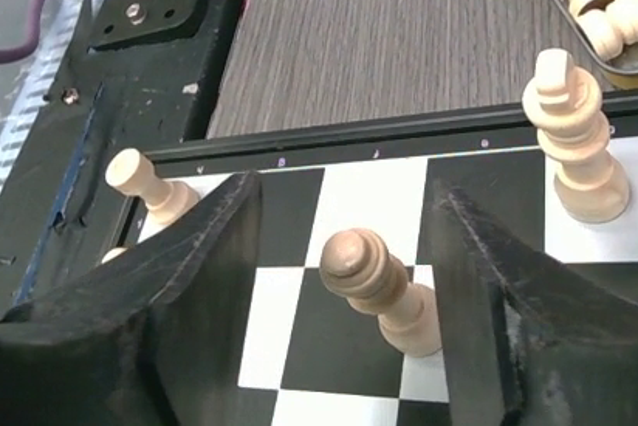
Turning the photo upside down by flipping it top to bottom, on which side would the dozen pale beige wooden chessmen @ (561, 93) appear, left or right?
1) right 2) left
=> 1)
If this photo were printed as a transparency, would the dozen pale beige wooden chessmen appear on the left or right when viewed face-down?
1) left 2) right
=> 1)
